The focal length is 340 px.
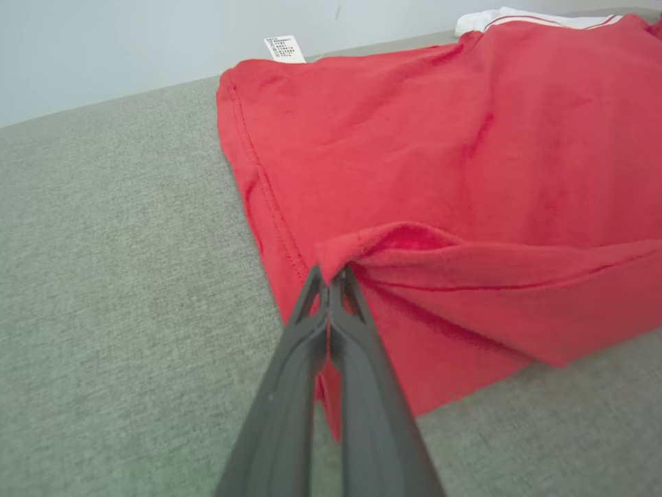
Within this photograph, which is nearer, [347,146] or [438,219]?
[438,219]

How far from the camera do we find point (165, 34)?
0.43m

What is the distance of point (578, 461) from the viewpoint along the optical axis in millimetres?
105

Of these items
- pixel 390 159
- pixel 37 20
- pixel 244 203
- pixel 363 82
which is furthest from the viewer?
pixel 37 20

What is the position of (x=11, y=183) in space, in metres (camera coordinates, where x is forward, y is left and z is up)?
(0.202, 0.202, 0.041)

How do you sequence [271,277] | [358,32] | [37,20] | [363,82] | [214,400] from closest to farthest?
[214,400] → [271,277] → [363,82] → [37,20] → [358,32]

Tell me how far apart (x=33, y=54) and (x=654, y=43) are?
26.25 inches

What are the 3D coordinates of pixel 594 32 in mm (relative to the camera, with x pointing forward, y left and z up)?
(317, -250, 206)

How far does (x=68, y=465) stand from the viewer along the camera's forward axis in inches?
3.99

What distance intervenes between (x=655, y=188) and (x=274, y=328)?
0.730 ft

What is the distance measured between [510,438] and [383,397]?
0.07 m

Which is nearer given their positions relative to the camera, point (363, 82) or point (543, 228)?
point (543, 228)

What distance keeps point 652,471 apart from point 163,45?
0.58 metres

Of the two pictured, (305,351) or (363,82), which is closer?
(305,351)

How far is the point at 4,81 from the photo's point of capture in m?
0.39

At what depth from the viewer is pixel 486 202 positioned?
0.580 ft

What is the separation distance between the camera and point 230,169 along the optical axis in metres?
0.20

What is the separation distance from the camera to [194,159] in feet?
0.67

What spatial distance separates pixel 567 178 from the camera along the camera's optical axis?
186mm

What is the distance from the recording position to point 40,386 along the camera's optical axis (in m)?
0.12

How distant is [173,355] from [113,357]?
24mm

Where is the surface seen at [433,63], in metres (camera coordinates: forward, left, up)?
(0.282, -0.085, 0.152)

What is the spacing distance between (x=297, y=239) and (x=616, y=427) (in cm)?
14.2
